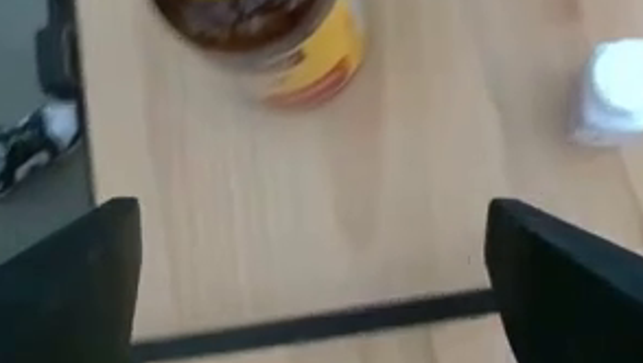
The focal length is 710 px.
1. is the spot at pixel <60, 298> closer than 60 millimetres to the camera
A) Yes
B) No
B) No
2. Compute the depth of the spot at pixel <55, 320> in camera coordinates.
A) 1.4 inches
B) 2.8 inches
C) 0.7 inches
B) 2.8 inches
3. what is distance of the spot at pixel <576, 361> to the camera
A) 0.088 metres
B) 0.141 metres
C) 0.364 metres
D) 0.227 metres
A) 0.088 metres
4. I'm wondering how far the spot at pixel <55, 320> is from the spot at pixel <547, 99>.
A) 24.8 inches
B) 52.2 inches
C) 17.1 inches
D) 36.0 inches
C) 17.1 inches
